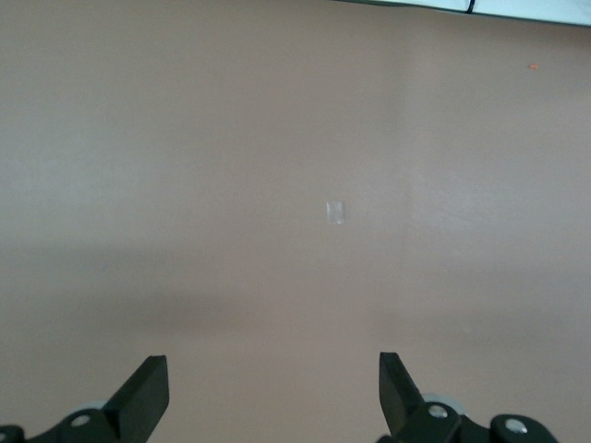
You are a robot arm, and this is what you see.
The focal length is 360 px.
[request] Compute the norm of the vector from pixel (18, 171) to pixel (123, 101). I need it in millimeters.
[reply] roughly 160 mm
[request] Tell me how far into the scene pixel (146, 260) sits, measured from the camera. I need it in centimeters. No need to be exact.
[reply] roughly 46 cm
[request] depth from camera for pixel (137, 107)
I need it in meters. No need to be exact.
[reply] roughly 0.46 m
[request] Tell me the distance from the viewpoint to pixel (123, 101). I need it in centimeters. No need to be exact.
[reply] roughly 45 cm
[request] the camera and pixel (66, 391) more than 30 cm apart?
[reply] yes
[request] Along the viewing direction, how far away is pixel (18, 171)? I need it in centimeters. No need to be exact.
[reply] roughly 45 cm
